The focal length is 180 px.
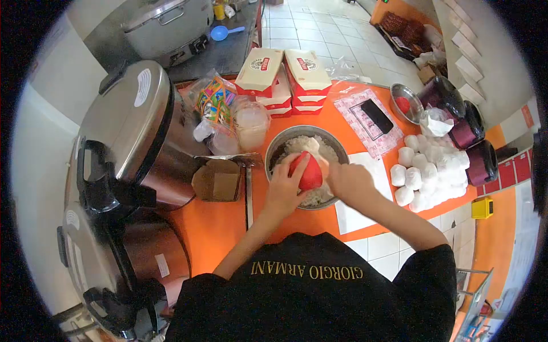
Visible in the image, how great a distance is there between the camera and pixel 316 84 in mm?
457

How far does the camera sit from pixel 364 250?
133.2 centimetres

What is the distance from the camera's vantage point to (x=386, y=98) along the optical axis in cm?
68.8

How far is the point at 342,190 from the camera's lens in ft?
1.004

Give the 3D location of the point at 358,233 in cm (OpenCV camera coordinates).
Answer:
(28.7, 21.9, 54.5)

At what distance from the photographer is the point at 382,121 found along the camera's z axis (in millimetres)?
660

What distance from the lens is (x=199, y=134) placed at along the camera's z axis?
1.416 ft

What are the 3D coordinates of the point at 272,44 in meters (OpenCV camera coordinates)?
(-0.069, -1.833, 2.019)

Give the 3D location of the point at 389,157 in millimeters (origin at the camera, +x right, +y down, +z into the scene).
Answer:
(451, -58, 601)

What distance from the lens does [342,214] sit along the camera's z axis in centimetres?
56.7

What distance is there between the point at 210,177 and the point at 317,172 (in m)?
0.361

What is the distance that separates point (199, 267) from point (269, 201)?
549 mm

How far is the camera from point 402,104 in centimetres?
66.0

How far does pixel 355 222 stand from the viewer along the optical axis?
552 millimetres
